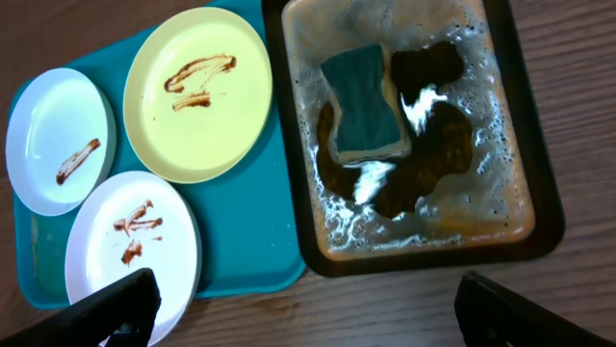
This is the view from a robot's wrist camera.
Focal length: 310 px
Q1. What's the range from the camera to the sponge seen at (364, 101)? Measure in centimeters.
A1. 26 centimeters

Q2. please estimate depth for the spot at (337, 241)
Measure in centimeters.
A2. 28 centimeters

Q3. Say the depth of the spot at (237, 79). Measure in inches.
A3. 13 inches

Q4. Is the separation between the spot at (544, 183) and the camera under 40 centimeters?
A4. Yes

